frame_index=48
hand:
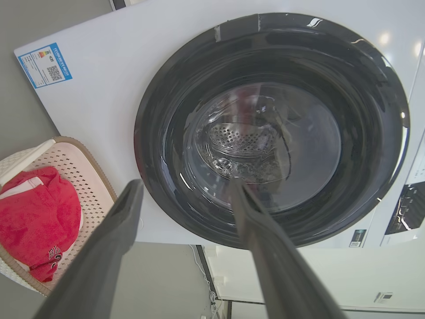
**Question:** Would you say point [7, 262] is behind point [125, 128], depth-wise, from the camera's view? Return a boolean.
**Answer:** false

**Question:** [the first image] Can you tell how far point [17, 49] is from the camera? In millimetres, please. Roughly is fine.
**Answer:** approximately 453 millimeters

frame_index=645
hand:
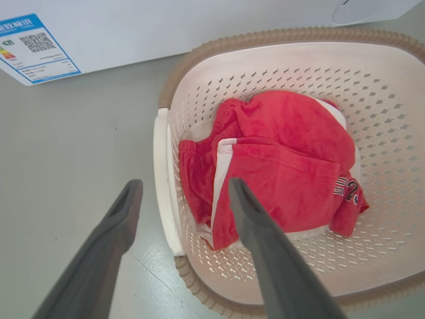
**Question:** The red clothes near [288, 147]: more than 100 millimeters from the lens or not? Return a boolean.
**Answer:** true

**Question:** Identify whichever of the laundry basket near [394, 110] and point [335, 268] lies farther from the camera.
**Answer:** the laundry basket near [394, 110]

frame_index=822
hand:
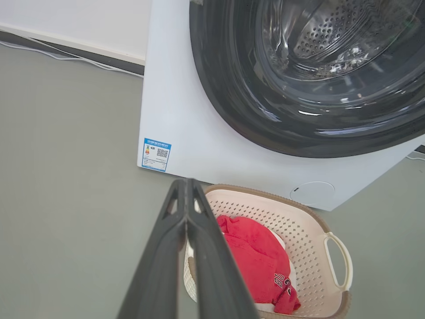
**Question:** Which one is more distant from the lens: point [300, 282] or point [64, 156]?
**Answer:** point [64, 156]

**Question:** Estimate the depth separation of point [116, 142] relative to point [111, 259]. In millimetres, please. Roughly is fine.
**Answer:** approximately 272 millimeters

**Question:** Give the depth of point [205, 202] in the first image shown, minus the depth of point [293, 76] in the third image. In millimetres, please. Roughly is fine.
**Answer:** 116 millimeters

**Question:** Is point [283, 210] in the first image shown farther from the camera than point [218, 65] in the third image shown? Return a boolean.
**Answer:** true

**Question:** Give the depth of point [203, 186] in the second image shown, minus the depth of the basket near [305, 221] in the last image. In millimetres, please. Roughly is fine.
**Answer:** -287 millimeters

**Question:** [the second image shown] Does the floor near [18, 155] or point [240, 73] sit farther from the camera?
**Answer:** the floor near [18, 155]

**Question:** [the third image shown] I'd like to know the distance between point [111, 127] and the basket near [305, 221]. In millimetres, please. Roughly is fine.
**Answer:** approximately 710 millimeters

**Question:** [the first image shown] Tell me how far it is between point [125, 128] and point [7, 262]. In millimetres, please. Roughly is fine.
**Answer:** approximately 339 millimeters

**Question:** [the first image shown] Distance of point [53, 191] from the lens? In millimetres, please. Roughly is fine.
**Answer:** approximately 439 millimeters

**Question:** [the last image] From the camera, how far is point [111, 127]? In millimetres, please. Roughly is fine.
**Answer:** approximately 789 millimeters

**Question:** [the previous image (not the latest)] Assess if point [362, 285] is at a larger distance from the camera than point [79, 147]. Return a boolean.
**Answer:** false

